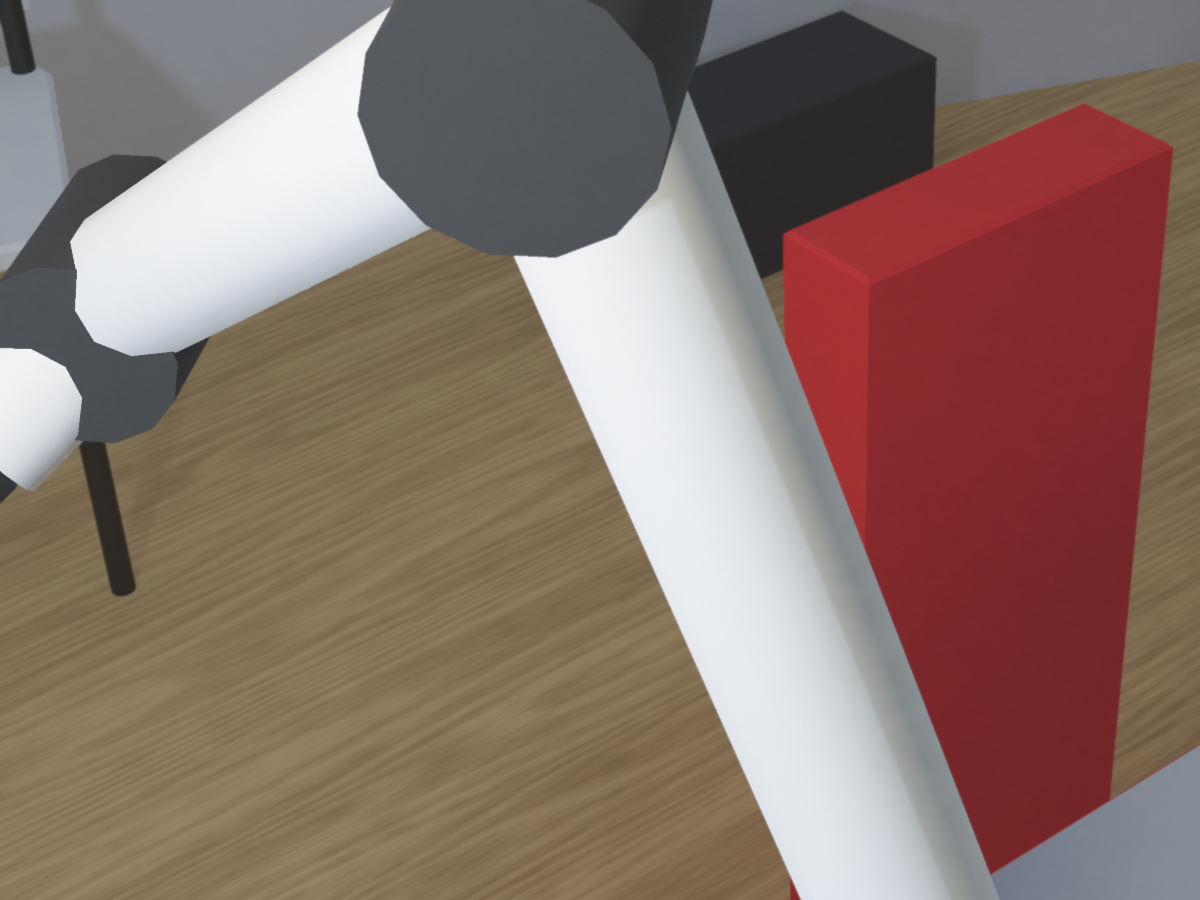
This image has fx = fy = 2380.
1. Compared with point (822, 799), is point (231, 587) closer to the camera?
No.
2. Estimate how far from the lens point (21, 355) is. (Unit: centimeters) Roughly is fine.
Point (21, 355) sits 82 centimetres from the camera.
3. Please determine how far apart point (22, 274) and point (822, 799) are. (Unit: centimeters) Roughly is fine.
The 3D distance between point (22, 274) and point (822, 799) comes to 33 centimetres.
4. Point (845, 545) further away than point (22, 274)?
No.
